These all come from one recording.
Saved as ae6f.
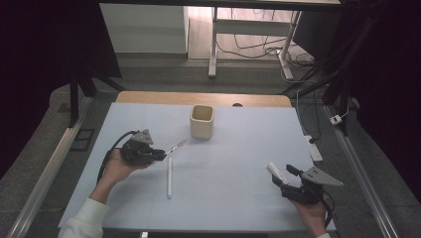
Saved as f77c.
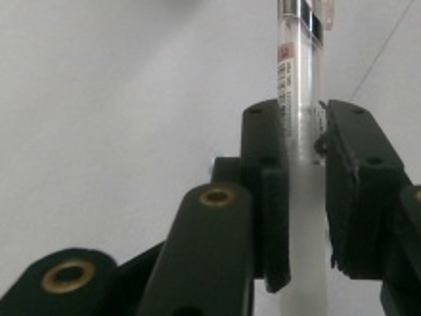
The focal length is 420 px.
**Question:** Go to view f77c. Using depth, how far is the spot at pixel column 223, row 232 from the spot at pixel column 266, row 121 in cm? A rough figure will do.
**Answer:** Approx. 3 cm.

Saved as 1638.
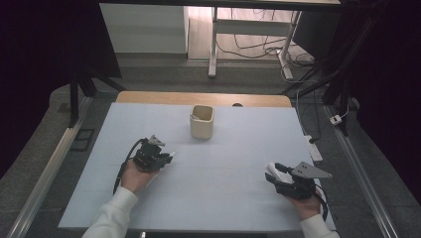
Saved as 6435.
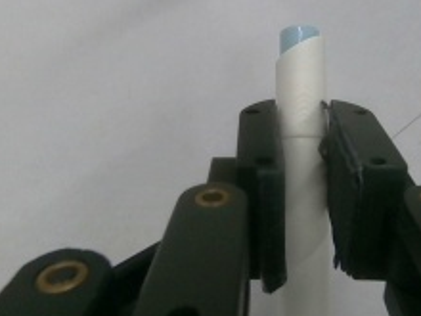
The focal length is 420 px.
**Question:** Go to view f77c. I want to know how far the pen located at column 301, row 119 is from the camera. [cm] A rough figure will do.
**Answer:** Approx. 9 cm.

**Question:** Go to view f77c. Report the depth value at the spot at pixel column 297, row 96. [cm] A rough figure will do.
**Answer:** Approx. 9 cm.

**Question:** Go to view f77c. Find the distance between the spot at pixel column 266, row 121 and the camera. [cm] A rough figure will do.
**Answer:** Approx. 9 cm.

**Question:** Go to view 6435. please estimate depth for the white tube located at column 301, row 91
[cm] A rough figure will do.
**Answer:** Approx. 11 cm.

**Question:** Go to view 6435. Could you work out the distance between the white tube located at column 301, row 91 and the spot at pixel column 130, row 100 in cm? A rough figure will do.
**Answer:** Approx. 7 cm.

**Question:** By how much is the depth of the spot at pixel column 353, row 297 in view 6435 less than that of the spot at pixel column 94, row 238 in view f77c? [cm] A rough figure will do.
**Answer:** 5 cm.

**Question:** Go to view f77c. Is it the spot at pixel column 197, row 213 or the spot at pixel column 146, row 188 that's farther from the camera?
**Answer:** The spot at pixel column 146, row 188.

